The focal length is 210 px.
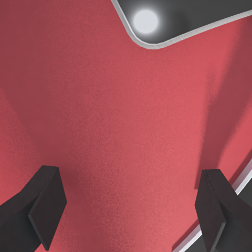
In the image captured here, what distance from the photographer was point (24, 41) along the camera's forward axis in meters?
0.078

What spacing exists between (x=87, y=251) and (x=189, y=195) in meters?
0.093

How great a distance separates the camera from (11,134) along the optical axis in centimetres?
9.8

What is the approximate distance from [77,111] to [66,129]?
0.035 ft

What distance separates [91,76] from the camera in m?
0.082

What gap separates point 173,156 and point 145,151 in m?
0.014

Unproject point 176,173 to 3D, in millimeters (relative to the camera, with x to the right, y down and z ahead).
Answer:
(25, 23, 98)

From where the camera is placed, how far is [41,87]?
0.282ft

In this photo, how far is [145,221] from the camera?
4.54 inches

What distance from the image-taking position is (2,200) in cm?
12.2

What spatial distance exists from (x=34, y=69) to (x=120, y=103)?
4.1 cm

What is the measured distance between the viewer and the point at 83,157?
9.9cm

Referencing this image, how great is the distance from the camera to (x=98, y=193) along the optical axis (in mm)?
108

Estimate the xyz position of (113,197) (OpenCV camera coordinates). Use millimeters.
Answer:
(-7, 39, 108)

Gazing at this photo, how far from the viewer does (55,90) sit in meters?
0.086

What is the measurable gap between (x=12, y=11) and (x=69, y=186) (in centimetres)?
9.2

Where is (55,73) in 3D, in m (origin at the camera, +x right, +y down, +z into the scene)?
(-0.030, -0.022, 0.083)
